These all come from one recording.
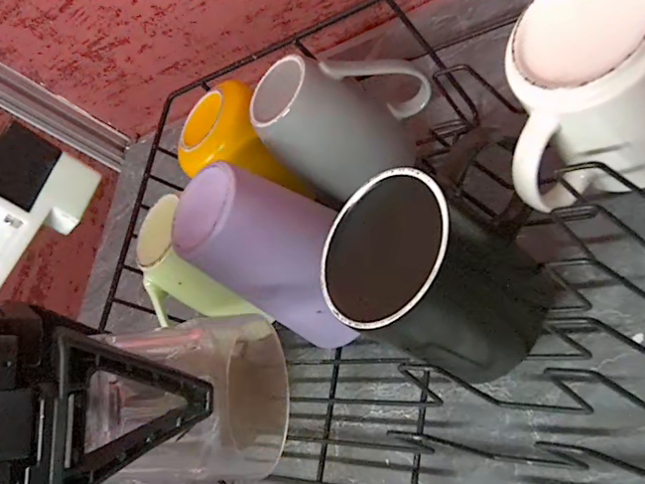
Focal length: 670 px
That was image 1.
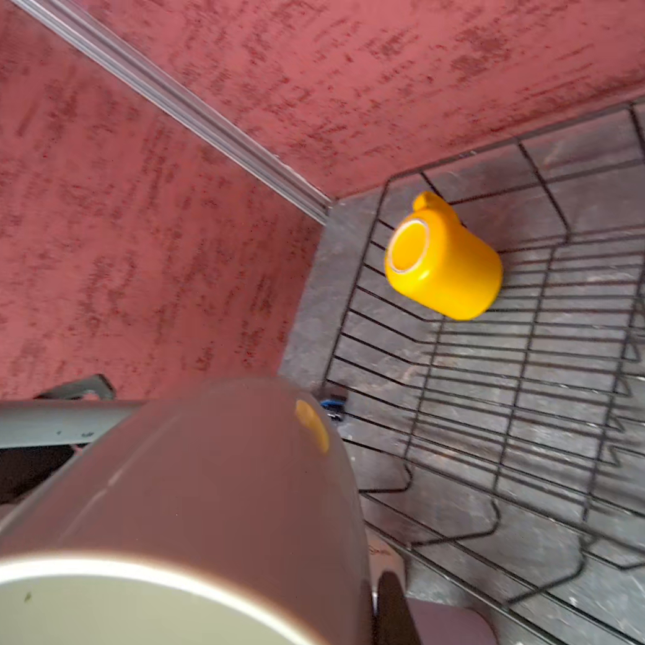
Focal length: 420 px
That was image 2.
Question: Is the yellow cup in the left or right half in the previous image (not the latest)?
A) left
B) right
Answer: A)

